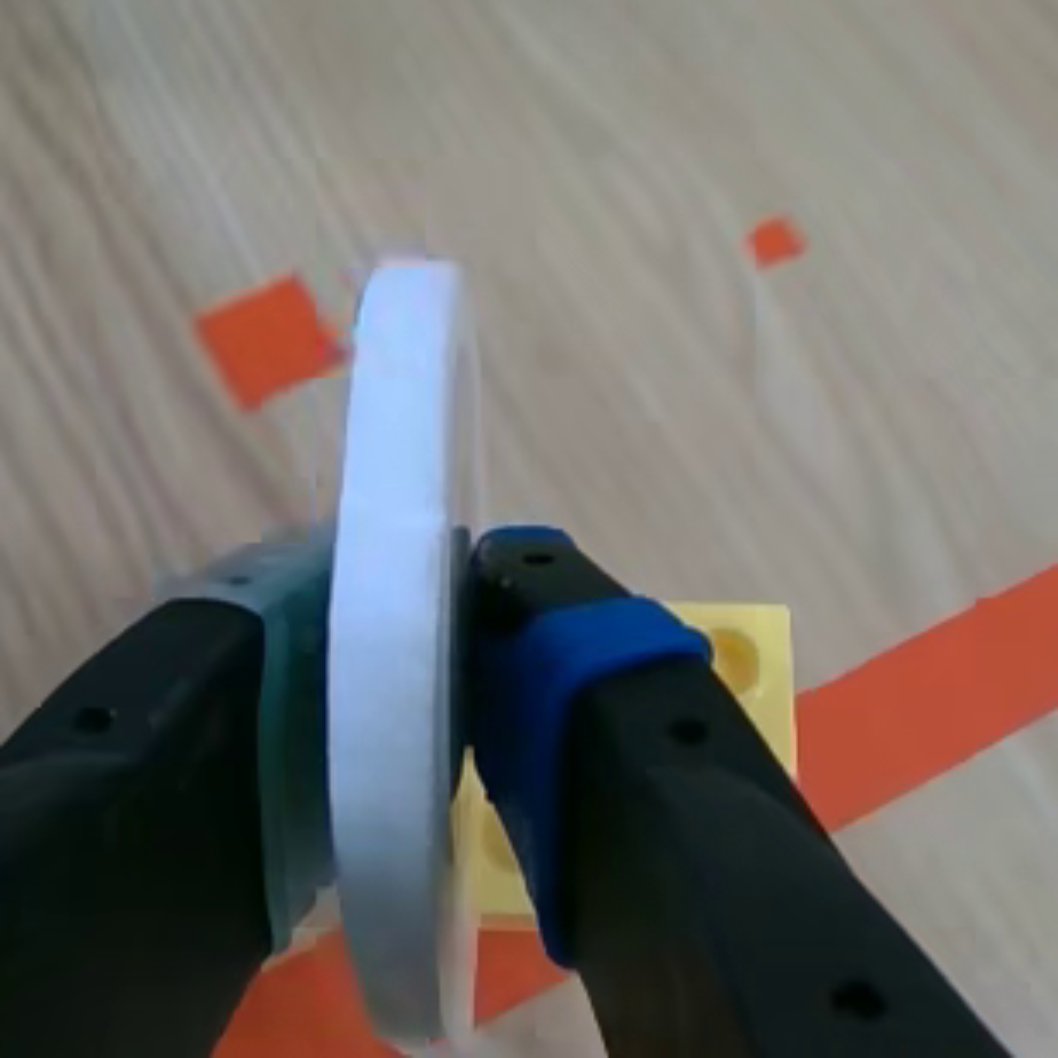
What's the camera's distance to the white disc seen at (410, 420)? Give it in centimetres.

It's about 9.9 cm away.

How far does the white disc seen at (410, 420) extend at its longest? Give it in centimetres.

Roughly 6.3 cm.

